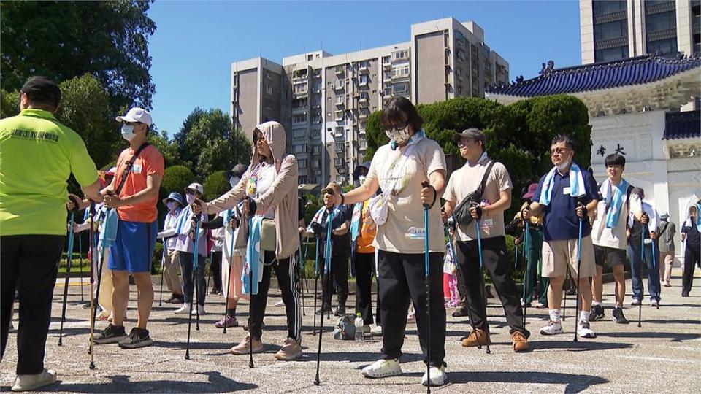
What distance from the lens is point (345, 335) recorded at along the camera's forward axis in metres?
6.54

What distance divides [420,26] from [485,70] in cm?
1146

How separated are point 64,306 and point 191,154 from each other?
51539mm

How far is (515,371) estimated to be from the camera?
4.62 m

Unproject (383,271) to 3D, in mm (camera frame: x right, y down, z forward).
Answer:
(251, 559, 4527)

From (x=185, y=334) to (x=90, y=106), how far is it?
965 inches

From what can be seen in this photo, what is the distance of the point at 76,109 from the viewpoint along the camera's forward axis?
27906 mm

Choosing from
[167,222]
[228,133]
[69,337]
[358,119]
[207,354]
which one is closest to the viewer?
[207,354]

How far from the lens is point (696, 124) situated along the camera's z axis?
26797mm

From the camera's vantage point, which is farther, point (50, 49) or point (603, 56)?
point (603, 56)

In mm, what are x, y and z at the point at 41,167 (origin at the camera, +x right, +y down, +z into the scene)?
(-2114, -203, 4109)

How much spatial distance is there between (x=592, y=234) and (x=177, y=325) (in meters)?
5.73

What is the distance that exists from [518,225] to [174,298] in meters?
6.46

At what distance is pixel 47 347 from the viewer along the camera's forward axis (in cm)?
568

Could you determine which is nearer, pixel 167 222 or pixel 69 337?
pixel 69 337

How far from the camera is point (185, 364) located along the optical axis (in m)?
4.88

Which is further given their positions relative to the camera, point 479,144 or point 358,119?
point 358,119

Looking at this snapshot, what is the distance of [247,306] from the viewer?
10.6m

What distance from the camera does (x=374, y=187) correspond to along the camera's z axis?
4.93m

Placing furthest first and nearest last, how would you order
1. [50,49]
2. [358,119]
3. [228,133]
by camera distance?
1. [358,119]
2. [228,133]
3. [50,49]

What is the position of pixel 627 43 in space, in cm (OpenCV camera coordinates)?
(2730, -1514, 5909)

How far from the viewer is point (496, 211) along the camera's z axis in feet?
18.9

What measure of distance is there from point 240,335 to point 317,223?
1.56 meters
